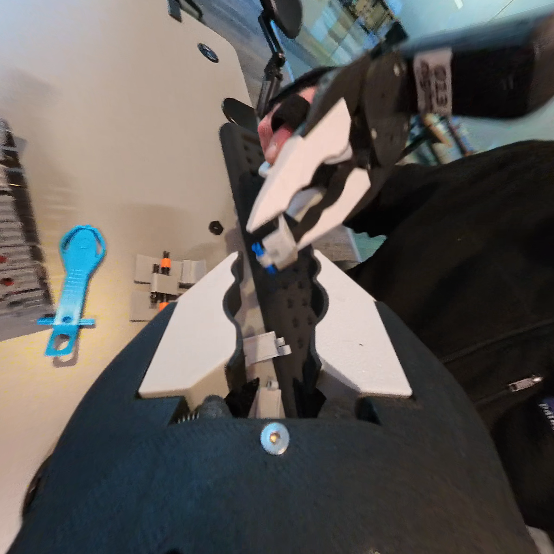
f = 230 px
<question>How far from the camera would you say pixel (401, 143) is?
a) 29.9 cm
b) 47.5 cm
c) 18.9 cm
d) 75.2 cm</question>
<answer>c) 18.9 cm</answer>
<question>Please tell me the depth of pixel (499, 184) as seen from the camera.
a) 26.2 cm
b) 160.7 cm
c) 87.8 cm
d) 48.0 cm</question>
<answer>a) 26.2 cm</answer>
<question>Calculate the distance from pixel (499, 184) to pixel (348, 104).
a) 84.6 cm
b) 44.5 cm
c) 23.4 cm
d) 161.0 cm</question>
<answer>c) 23.4 cm</answer>
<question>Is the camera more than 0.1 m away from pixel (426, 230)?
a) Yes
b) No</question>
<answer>a) Yes</answer>
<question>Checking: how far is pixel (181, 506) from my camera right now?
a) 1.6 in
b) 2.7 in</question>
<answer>a) 1.6 in</answer>
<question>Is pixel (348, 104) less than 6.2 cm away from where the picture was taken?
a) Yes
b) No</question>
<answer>b) No</answer>
